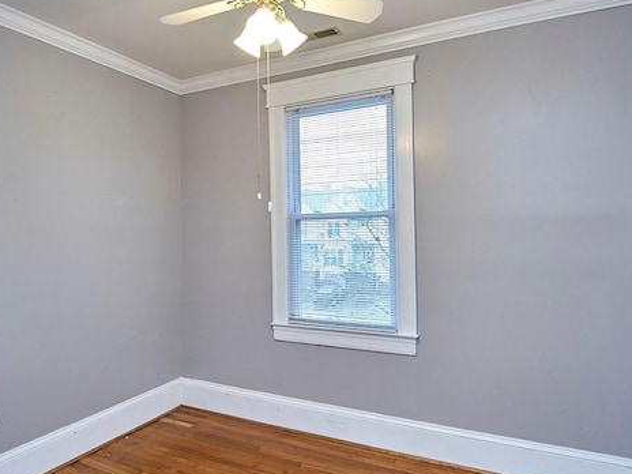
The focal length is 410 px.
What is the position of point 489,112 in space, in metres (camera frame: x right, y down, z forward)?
(0.98, -0.70, 2.39)

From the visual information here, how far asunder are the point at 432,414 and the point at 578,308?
3.35ft

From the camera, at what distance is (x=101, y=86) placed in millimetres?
2781

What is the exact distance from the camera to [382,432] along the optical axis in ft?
8.61

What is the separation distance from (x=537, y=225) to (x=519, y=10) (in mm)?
1166

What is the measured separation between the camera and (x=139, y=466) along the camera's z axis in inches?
95.5

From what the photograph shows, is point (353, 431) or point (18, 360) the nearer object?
point (18, 360)

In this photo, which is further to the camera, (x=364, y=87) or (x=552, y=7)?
(x=364, y=87)

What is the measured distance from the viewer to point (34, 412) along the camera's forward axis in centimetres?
232

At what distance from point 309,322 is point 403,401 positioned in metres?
0.80

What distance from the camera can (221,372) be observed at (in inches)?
126

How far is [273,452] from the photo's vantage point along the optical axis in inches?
102

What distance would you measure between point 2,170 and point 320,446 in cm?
248

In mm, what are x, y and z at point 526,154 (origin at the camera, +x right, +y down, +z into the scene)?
(1153, -449, 2312)

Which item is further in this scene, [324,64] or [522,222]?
[324,64]

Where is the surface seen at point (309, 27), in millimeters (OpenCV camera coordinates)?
(-37, -1234, 2492)

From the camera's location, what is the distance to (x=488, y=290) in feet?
7.84

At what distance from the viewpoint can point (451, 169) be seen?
2.48m

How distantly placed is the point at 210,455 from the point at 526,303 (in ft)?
6.88

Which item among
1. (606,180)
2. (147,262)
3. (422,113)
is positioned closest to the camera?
(606,180)

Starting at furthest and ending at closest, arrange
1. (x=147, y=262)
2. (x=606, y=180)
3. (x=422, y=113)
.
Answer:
(x=147, y=262), (x=422, y=113), (x=606, y=180)

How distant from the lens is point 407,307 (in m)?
2.56

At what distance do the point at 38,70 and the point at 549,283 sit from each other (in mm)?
3122
